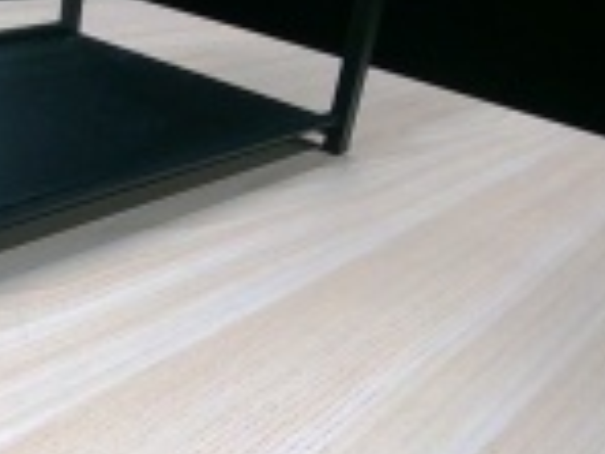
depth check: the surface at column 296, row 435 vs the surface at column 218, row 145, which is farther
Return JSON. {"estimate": "surface at column 218, row 145"}
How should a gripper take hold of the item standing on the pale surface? Grip one of its thin uprights firmly and lift slowly so it doesn't tip or scrape the surface.
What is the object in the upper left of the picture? A black tray or shelf with a thin frame
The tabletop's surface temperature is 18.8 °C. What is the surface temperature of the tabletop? 18.8 °C
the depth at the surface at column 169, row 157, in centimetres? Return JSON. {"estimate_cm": 38.6}
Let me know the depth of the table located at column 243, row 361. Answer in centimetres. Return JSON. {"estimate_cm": 27.0}
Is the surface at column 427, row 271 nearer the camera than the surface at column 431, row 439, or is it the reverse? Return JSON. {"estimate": "surface at column 431, row 439"}
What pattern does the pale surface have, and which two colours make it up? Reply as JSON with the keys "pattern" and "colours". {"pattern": "streaky wood grain", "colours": ["beige", "white"]}
